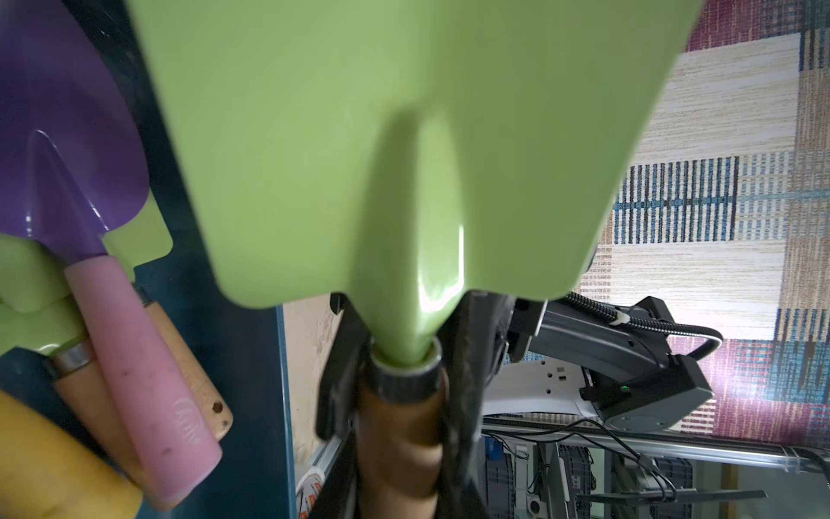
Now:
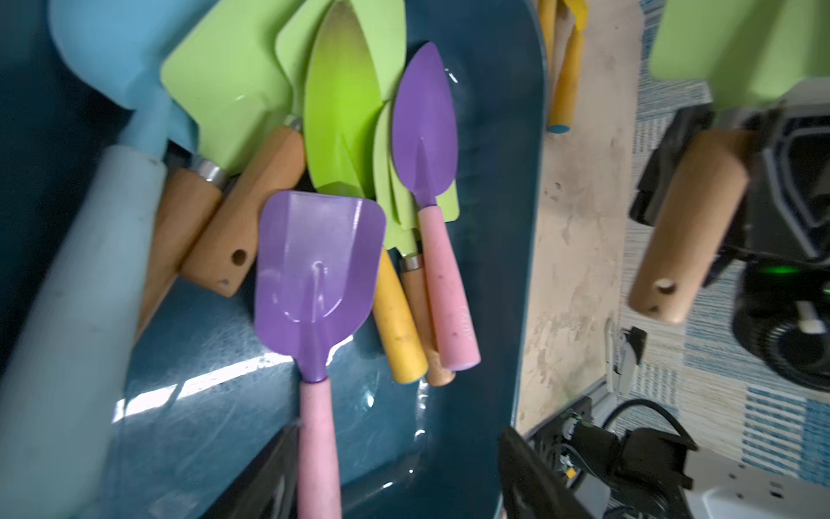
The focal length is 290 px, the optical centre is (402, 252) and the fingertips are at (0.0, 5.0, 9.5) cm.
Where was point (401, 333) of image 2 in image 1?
[57, 499]
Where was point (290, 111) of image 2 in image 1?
out of view
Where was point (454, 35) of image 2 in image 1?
out of view
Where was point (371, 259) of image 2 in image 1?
out of view
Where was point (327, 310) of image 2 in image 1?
out of view
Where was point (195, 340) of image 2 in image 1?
out of view
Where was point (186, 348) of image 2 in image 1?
out of view
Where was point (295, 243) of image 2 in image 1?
out of view
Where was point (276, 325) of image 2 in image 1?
out of view
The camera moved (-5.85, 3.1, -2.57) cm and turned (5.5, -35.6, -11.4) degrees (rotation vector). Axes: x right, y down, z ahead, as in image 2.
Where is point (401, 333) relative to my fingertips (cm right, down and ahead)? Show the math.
In image 1: (57, 499)
Lens distortion: small
Without the rotation = (57, 499) rotated by (-5.5, 35.6, 11.4) degrees = (293, 408)
Shift in x = 293 - 401 = -108 px
Pixels from centre = 293 - 402 = -109 px
Depth = (focal length * move right - pixels from centre * move ahead) / shift = (290 * (-5.85) - (-109) * (-2.57)) / (-108) = (-1696.5 - 280.13) / (-108) = -1976.63 / (-108) = 18.3 cm
Right of the camera: about 0.0 cm
Down from the camera: about 4.8 cm
Offset = (right, down, depth) - fingertips = (0.0, 4.8, 18.3) - (0.0, 5.0, 9.5) = (0.0, -0.2, 8.8) cm
Would the fingertips close on that exact spot? no
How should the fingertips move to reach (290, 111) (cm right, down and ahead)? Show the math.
In image 1: out of view, so can't triangulate
Depth: about 14.5 cm
Right of the camera: about -5.6 cm
Down from the camera: about -6.6 cm
Offset = (right, down, depth) - fingertips = (-5.6, -6.6, 14.5) - (0.0, 5.0, 9.5) = (-5.6, -11.6, 5.0) cm
Would the fingertips close on that exact spot? no
